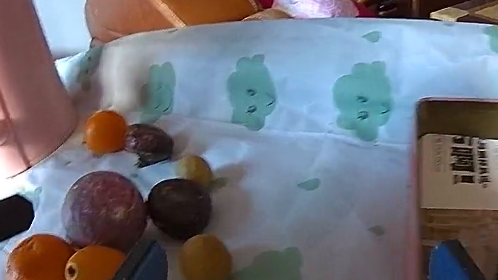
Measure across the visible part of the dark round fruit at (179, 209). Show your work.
True span ≈ 3.6 cm
Edges: (179, 178), (179, 239)
Apparent span = 239 - 178 = 61 px
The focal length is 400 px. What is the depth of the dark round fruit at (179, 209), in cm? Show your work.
Depth = focal length · true span / apparent span = 400 · 3.6 / 61 = 23.6 cm
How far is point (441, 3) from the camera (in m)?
2.287
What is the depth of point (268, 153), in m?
0.286
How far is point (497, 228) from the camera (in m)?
0.197
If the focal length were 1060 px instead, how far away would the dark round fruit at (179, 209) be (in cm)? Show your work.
Depth = focal length · true span / apparent span = 1060 · 3.6 / 61 = 62.6 cm
